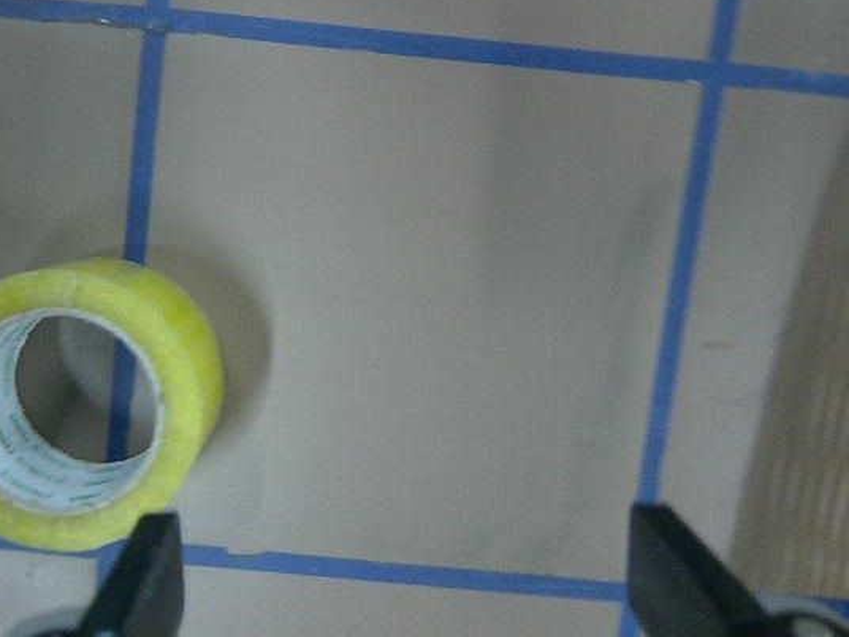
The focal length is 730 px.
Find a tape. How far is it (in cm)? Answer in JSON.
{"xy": [34, 495], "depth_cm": 29.7}
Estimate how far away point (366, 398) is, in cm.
33.0
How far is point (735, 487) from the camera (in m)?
0.336
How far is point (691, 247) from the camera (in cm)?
32.4
